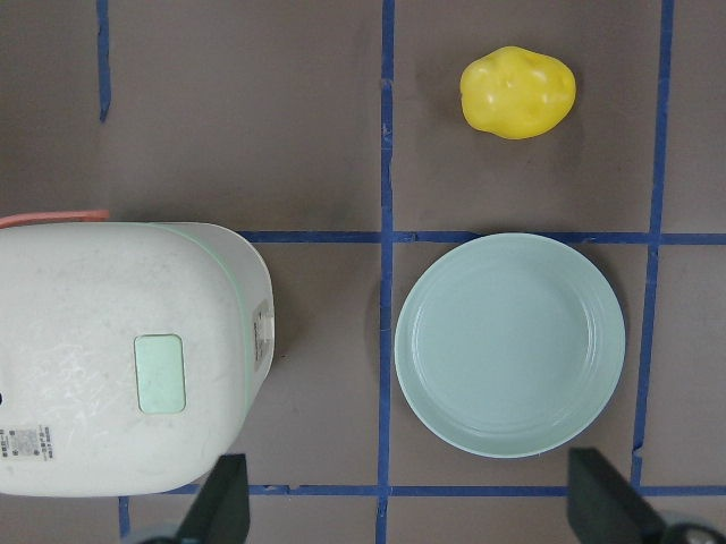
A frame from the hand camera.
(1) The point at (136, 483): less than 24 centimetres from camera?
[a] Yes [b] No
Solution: b
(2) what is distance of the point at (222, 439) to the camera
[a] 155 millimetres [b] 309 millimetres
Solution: b
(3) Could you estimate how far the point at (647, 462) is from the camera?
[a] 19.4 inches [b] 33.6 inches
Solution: a
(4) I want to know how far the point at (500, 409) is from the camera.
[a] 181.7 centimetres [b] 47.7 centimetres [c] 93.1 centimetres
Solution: b
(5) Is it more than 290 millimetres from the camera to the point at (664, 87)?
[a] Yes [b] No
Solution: a
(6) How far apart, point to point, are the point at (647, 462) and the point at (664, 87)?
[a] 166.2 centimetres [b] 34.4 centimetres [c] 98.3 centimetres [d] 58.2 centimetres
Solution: b
